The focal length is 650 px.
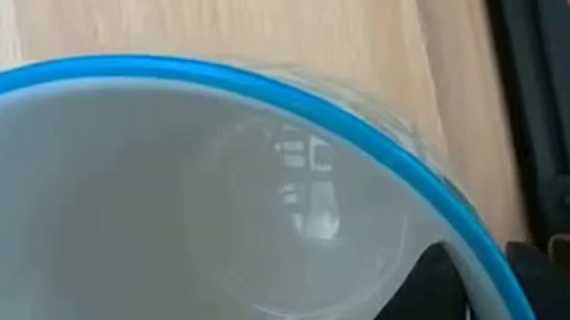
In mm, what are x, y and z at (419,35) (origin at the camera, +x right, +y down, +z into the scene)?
(41, -38, 193)

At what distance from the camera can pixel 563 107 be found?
229mm

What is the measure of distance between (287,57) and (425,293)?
123mm

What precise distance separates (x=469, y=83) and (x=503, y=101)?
1.5 cm

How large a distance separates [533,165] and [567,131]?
18 millimetres

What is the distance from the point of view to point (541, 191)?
225mm

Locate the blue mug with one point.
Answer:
[153, 287]

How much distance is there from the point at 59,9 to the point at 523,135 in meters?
0.159

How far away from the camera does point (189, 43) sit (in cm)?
19.6

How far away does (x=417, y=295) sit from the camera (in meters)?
0.081

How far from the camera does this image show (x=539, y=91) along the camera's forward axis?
9.14 inches

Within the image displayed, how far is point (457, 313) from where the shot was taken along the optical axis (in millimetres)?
76

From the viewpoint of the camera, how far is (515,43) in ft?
0.766

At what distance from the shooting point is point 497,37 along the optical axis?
9.43 inches

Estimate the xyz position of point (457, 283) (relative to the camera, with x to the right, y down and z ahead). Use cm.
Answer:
(2.3, 1.7, 8.5)
